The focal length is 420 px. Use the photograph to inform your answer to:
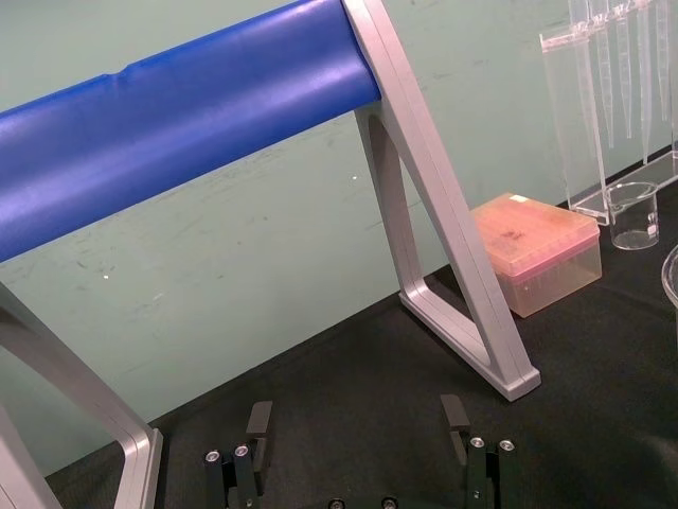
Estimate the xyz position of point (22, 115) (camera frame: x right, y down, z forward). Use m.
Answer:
(-0.163, -0.071, 0.213)

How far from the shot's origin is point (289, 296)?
0.68 meters

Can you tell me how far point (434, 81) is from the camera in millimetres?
625

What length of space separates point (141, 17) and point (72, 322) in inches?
17.03

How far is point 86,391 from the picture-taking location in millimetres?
319

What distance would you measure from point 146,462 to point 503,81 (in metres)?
0.69

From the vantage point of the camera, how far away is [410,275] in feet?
1.20

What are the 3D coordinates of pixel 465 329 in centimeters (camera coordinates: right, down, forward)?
(9.2, 5.6, 31.5)

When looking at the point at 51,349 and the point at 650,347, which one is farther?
the point at 51,349

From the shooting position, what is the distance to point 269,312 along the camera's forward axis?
0.68 metres

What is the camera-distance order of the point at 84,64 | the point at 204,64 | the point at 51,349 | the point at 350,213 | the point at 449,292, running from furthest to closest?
the point at 350,213, the point at 84,64, the point at 449,292, the point at 51,349, the point at 204,64

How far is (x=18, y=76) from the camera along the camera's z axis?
1.621 feet

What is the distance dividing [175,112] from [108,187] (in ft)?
0.17

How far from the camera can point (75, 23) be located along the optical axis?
49.1cm

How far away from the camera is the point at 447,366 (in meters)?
0.31

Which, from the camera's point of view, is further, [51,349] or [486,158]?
[486,158]

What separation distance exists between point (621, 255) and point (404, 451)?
0.738ft

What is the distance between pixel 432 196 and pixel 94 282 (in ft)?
1.80

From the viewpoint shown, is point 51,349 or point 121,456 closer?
point 51,349

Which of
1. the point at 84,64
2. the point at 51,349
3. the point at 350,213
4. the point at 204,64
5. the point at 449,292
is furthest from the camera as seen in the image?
the point at 350,213

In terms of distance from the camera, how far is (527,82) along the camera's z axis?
2.248 ft

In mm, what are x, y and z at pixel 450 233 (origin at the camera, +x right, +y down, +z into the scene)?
(60, -12, 235)

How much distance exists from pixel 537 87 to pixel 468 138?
150 mm
